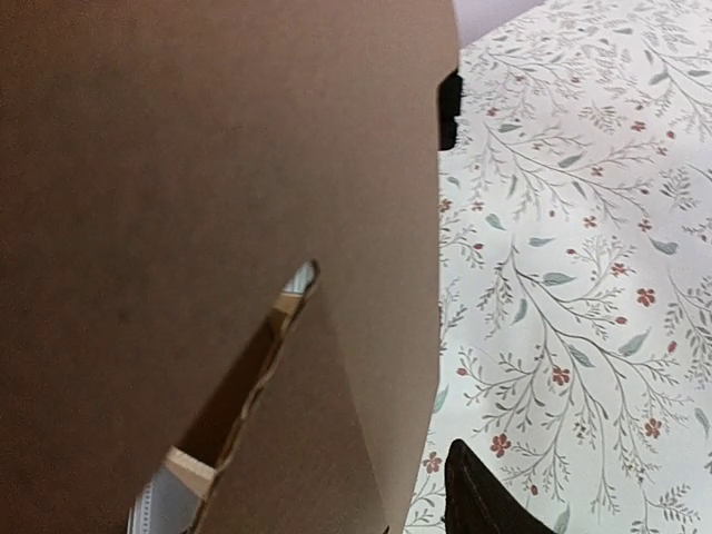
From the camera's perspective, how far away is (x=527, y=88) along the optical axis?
449 millimetres

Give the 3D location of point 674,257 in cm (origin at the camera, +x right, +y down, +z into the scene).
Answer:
(26.3, -0.6, 23.9)

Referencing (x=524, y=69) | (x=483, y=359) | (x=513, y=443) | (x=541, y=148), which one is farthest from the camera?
(x=524, y=69)

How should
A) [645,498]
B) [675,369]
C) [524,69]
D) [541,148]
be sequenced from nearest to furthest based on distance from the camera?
1. [645,498]
2. [675,369]
3. [541,148]
4. [524,69]

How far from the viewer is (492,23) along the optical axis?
23.44 inches

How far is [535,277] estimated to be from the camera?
323 millimetres

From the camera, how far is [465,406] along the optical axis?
0.306 metres

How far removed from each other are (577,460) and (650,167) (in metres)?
0.275

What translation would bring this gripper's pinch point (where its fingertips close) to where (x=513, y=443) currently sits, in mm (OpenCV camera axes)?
(122, 89, 169)

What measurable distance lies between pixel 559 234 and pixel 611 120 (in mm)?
161

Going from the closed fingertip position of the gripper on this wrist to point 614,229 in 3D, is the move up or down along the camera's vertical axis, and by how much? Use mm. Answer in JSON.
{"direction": "up", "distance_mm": 85}

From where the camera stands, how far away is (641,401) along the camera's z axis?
0.212 m

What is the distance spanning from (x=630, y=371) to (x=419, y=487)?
199 mm

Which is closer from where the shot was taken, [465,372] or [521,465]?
[521,465]

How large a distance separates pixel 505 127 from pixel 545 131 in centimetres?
6.1

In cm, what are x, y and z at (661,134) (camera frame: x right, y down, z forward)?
(31.3, -13.5, 28.8)

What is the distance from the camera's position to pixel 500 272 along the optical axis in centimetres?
35.1

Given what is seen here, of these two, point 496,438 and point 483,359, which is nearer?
point 496,438

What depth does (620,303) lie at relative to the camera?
258 millimetres

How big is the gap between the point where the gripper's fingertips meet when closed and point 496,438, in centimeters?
22.9

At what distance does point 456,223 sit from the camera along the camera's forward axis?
0.418 m

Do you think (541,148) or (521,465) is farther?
(541,148)

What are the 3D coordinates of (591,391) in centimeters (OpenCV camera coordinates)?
(17.9, 9.6, 24.2)

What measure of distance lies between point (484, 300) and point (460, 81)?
0.211 meters

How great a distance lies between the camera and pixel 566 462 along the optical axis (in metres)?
0.227

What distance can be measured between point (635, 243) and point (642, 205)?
0.136 feet
